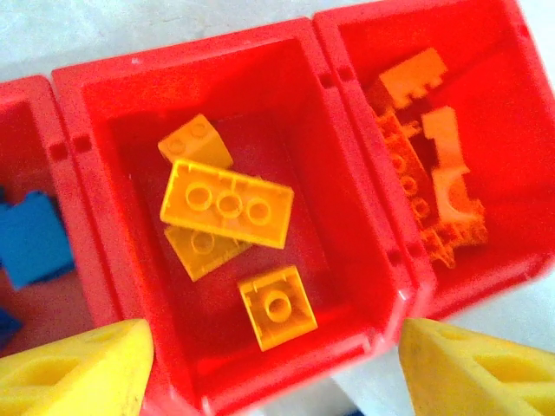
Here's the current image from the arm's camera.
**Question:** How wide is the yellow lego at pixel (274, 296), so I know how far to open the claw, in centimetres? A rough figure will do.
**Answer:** It's about 3 centimetres across.

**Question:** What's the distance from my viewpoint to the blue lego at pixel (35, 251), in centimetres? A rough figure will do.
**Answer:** Somewhere near 17 centimetres.

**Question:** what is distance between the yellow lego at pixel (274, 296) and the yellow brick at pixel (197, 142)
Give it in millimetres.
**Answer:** It's about 95 millimetres.

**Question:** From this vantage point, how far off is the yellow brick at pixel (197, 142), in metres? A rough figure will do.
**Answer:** 0.19 metres.

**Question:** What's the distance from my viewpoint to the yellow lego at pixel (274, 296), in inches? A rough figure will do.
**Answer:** Maybe 7 inches.

